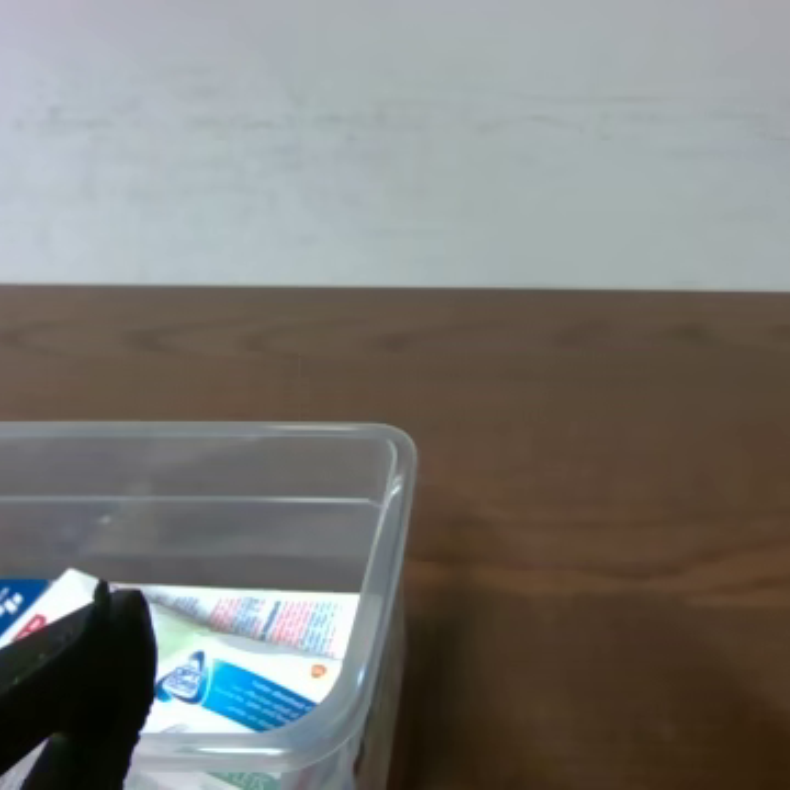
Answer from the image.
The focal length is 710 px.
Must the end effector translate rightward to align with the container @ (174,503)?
No
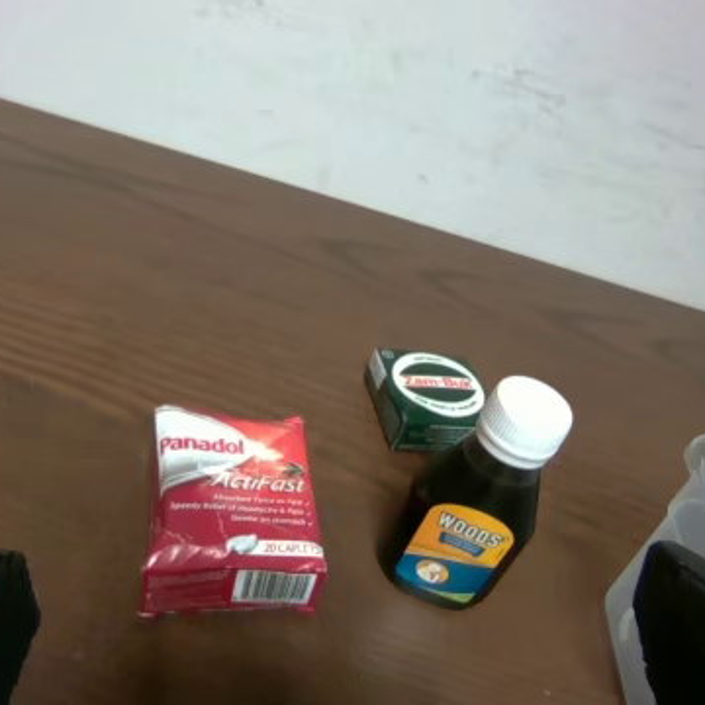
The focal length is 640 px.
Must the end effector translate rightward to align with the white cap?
Yes
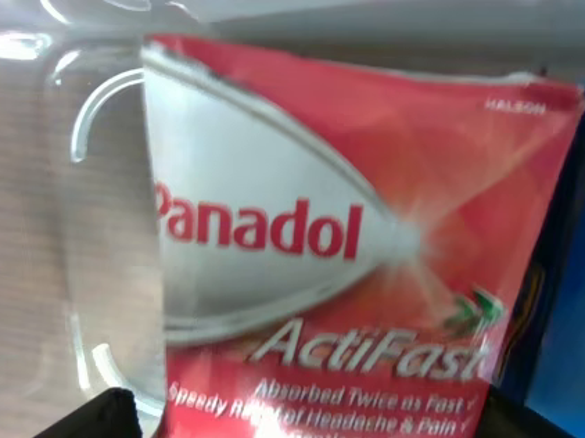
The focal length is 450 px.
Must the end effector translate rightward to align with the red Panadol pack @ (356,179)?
Yes
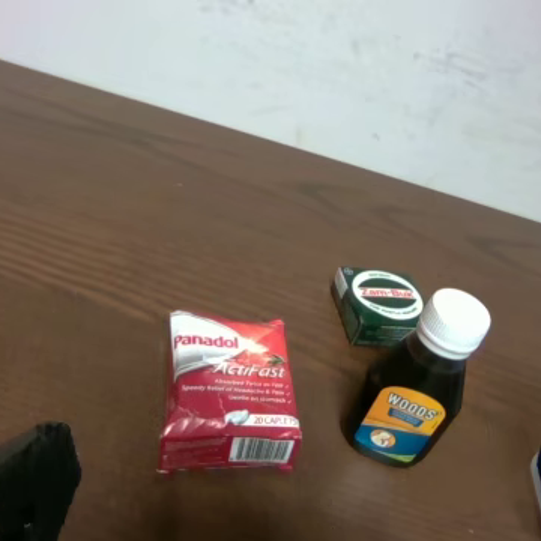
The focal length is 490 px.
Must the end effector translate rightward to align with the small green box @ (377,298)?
Yes
